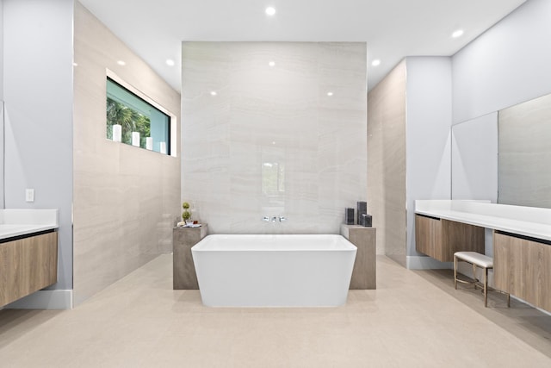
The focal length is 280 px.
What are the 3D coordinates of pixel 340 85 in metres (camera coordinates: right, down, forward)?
(0.82, -1.23, 3.50)

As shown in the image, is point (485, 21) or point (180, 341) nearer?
point (180, 341)

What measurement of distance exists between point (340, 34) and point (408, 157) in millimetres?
1875

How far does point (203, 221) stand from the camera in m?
3.48

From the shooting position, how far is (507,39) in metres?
2.97

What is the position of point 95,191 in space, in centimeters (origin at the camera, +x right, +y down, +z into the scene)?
(-191, 8, 297)

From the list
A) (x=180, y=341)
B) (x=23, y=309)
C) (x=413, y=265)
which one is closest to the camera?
(x=180, y=341)

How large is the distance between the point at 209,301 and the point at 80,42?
9.34 feet

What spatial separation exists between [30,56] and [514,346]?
479 centimetres

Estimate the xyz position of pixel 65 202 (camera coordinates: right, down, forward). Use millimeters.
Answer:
(-2000, 173, 2662)

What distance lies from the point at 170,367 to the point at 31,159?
2.33m

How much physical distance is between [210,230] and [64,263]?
147 cm

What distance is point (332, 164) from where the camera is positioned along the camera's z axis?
3.50 meters

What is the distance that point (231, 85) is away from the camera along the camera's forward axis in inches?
137

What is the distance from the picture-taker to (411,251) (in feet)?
12.8

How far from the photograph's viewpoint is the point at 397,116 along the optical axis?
164 inches

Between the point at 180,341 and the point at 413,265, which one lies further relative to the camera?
the point at 413,265

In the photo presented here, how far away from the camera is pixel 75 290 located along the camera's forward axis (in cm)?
270

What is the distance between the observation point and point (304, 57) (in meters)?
3.50

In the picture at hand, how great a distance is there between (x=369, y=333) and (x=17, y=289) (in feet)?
9.33

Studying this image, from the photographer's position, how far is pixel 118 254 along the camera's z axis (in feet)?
11.1

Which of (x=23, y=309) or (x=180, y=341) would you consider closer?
(x=180, y=341)

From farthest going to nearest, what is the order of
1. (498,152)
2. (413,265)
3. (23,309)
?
(413,265) > (498,152) > (23,309)
